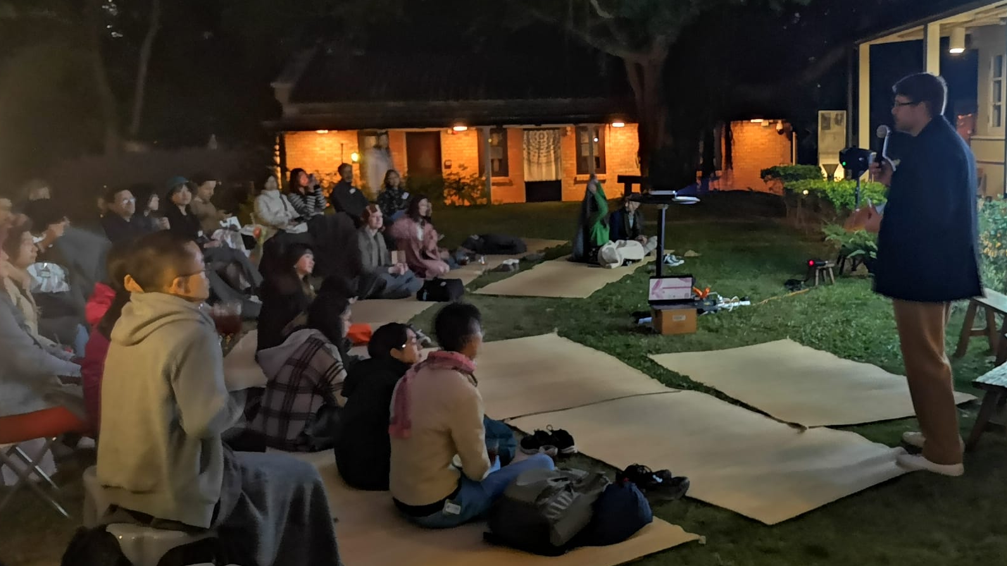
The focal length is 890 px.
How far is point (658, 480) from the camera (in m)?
4.441
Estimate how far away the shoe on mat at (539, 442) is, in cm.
509.8
